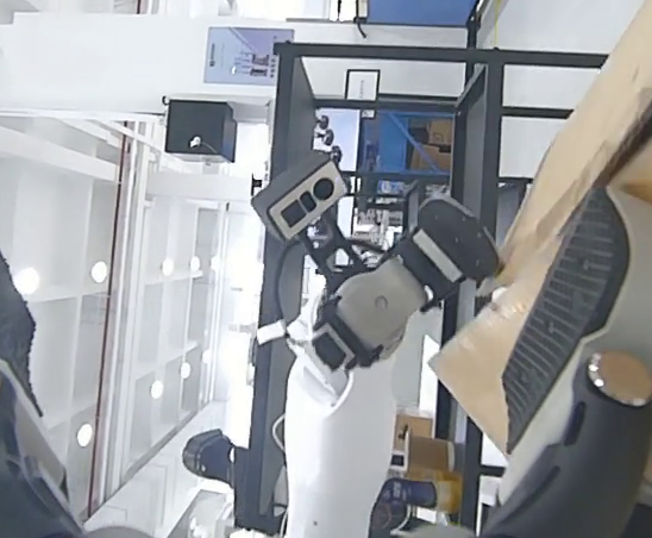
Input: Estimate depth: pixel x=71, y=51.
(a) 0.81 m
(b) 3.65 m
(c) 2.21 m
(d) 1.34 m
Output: (b)
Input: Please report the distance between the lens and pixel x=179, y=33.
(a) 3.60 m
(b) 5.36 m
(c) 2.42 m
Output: (a)
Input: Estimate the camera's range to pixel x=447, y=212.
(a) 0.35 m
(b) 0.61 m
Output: (a)
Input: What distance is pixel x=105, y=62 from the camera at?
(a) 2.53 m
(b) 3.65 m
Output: (b)
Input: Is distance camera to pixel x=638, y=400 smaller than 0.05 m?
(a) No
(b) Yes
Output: (a)
